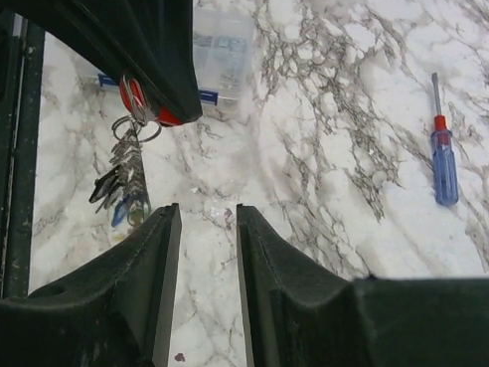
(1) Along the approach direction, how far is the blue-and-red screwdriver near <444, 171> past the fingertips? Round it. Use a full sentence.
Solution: The forward offset of the blue-and-red screwdriver near <444, 171> from the gripper's fingertips along the tool axis is 21 cm.
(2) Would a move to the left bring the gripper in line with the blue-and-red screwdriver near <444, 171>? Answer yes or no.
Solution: No.
